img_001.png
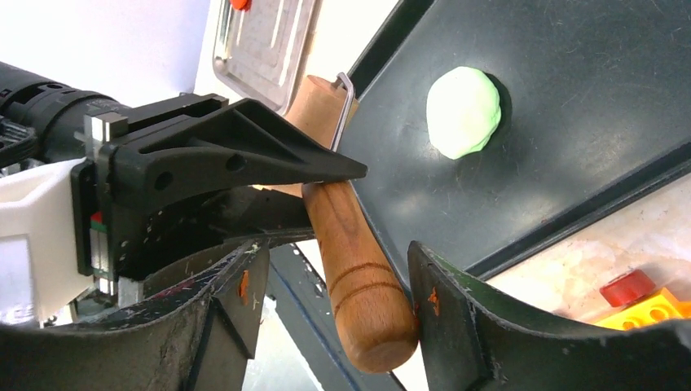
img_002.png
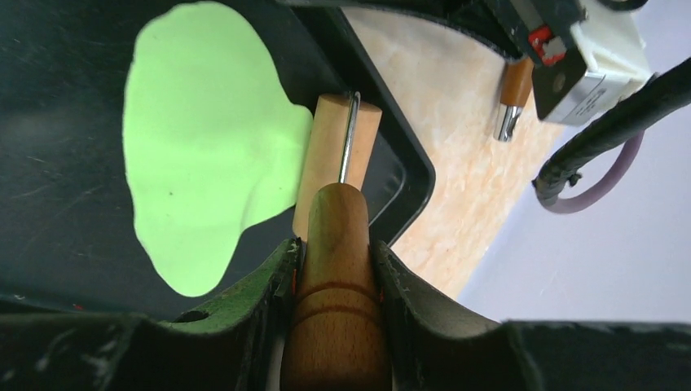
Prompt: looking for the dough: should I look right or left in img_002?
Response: Left.

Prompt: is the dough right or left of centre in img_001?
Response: Right.

